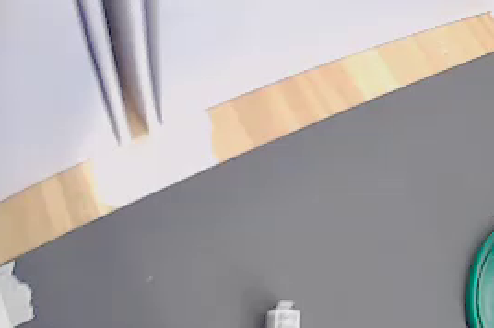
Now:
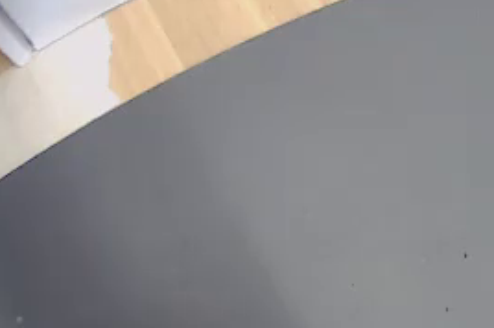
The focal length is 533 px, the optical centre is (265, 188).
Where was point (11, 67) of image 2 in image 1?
[146, 133]
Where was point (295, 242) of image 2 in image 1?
[309, 241]
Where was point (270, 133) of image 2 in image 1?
[297, 185]
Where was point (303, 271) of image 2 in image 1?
[312, 256]
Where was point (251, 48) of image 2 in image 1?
[288, 139]
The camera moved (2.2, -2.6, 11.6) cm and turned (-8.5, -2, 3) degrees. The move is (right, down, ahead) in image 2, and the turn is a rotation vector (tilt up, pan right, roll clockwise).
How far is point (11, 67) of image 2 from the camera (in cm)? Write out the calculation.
Same point in image 1: (146, 133)
Lens distortion: too large to triangulate
Estimated depth ≈ 13.0 cm
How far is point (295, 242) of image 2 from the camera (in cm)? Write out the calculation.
Same point in image 1: (309, 241)
Lens distortion: small
Without the rotation = (309, 241) rotated by (8.5, 2, -3) degrees = (328, 159)
Shift in y = 159 - 242 = -83 px
Pixels from centre = 159 - 188 = -29 px
Depth = (focal length · move down - pixels from centre · move ahead) / shift = (533 · (-2.6) - (-29) · 11.6) / (-83) = (-1385.8 - (-336.4)) / (-83) = -1049.4 / (-83) = 12.6 cm
